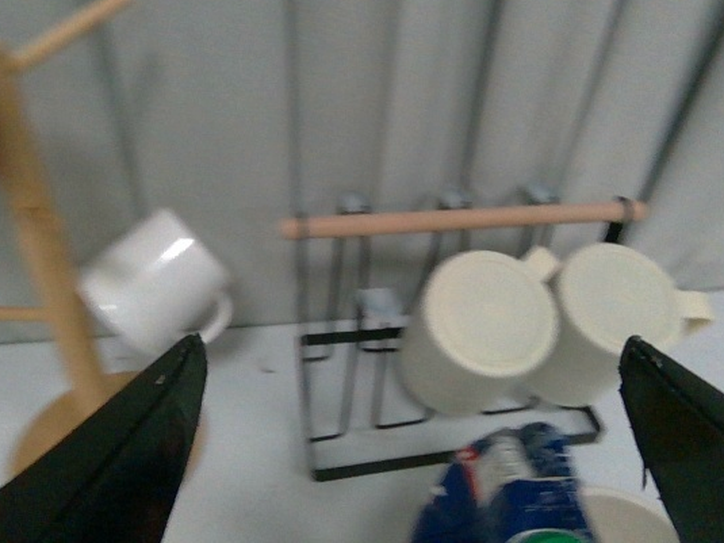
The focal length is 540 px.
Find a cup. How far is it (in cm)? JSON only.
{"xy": [156, 282], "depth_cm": 31.0}
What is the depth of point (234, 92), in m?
0.328
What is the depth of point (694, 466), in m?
0.080
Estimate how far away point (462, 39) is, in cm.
34.8
